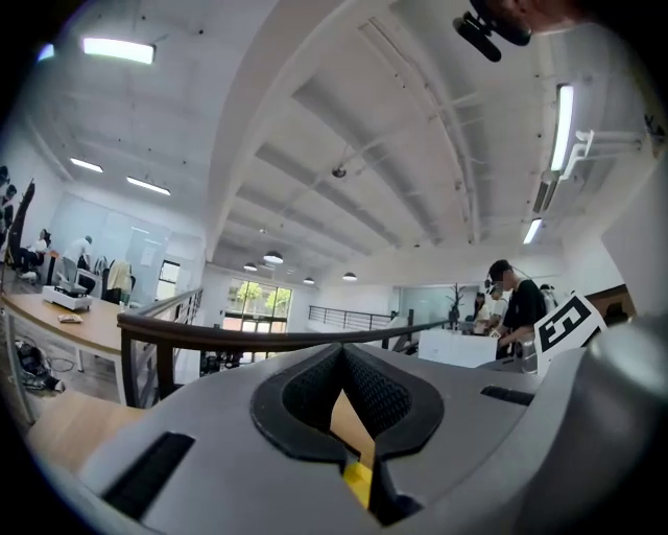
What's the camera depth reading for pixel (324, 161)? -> About 2.79 meters.
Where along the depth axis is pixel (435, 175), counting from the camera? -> The camera is 2.54 meters from pixel (435, 175).
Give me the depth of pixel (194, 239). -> It's 3.92 meters away.
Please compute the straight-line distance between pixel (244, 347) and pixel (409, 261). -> Close to 6.09 meters.
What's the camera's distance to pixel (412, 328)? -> The camera is 1.66 meters from pixel (412, 328).
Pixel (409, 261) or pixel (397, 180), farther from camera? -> Pixel (409, 261) is further away.
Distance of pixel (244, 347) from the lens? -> It's about 0.50 meters away.
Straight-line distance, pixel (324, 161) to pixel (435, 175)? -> They're about 2.22 meters apart.
